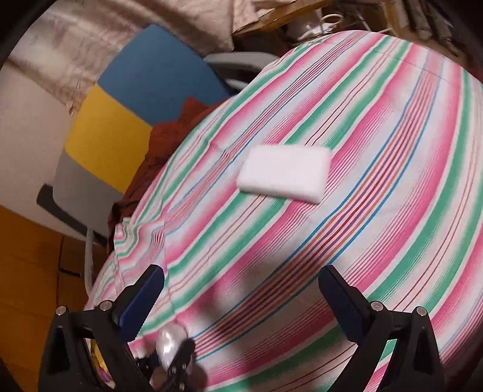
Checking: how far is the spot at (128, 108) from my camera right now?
60.4 cm
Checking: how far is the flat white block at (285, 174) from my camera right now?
17.3 cm
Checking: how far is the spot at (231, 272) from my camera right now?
19.3 cm
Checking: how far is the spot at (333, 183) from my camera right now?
16.2 cm
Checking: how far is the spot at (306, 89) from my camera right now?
21.8 cm
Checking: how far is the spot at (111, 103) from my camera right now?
56.1 cm
